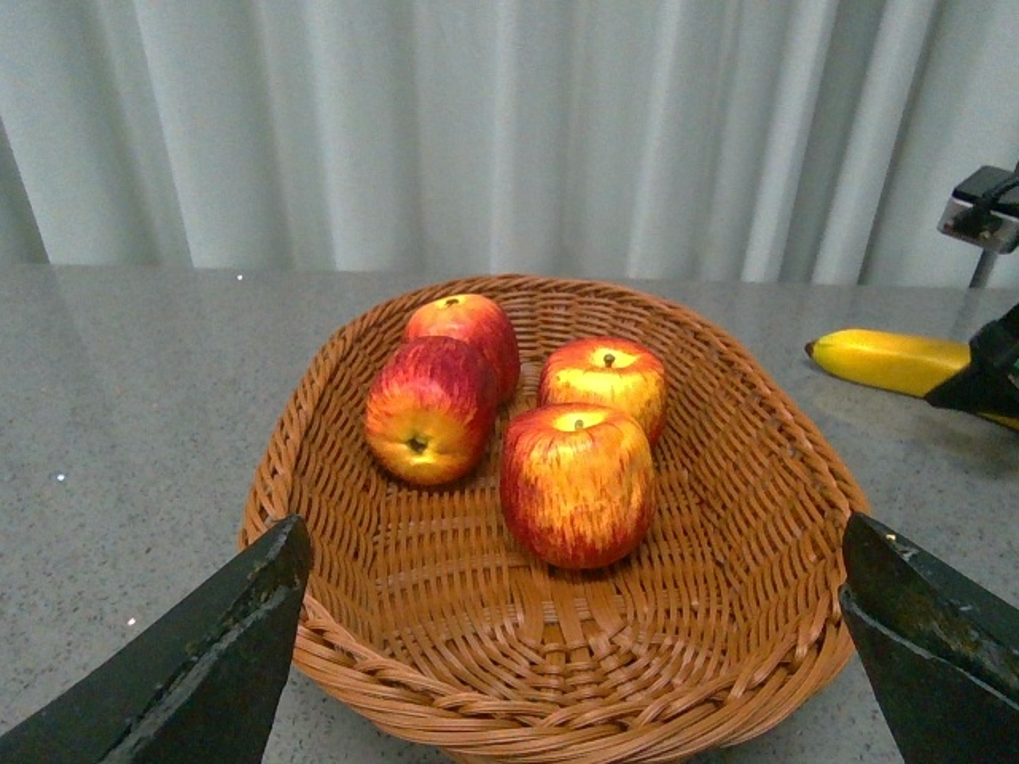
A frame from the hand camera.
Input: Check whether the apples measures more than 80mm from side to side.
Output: No
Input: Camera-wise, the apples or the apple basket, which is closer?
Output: The apples
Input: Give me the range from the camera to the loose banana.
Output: 442mm
